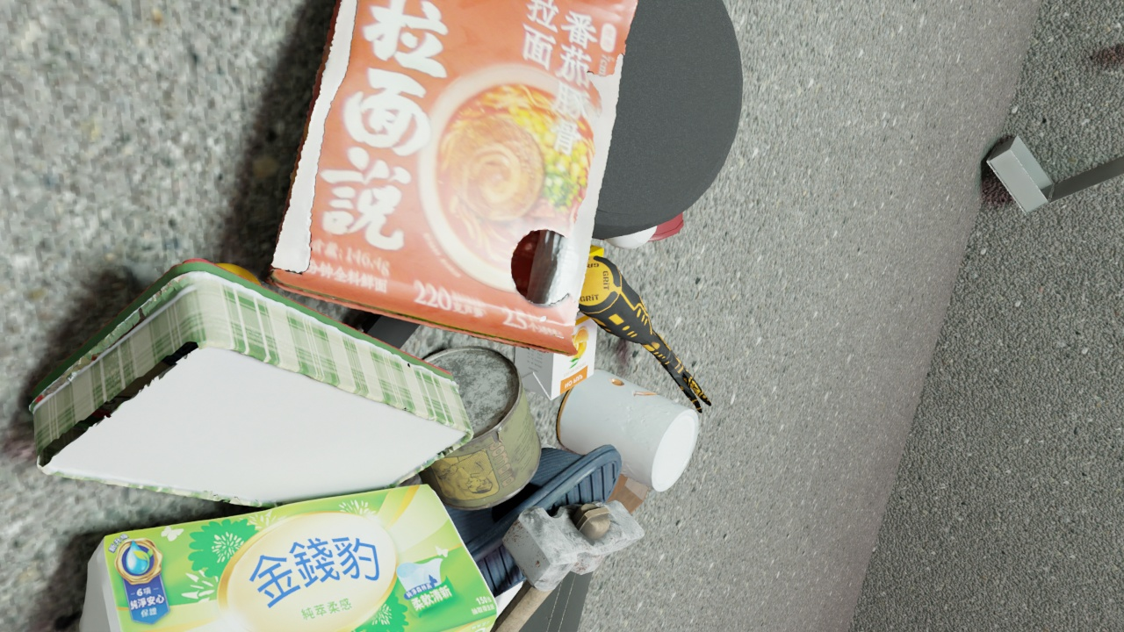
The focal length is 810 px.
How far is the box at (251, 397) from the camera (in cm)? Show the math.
Opposite edges: (52, 372), (469, 439)
Actual span ≈ 22.1 cm
Span in the image = √((469 − 52)² + (439 − 372)²) = 422 px
Depth = focal length × actual span ÷ span in the image = 810 × 22.1 ÷ 422 = 42.4 cm
